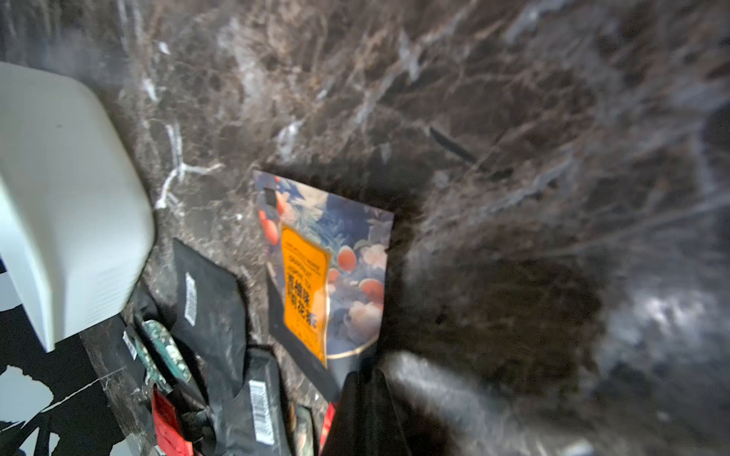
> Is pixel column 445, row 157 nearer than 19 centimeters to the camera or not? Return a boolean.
true
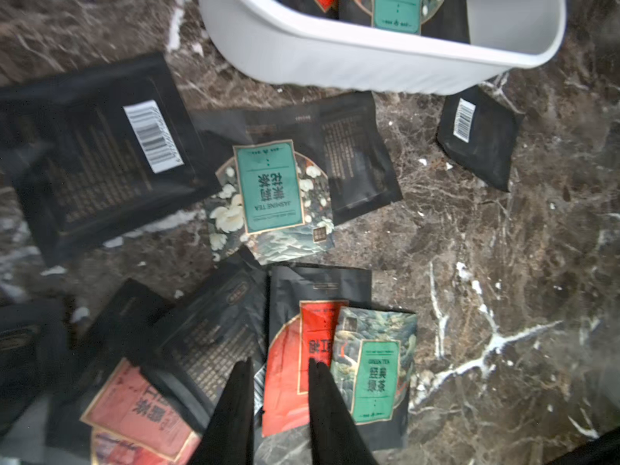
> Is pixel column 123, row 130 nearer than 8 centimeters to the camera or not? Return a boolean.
false
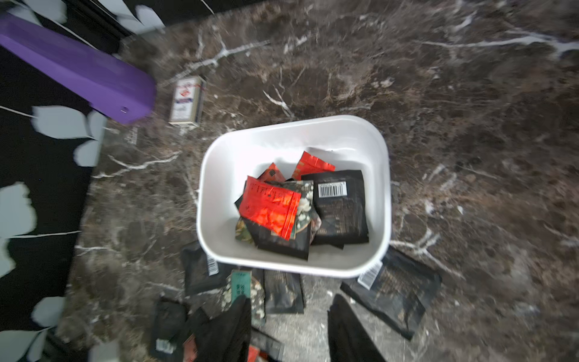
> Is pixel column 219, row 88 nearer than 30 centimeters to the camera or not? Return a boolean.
false
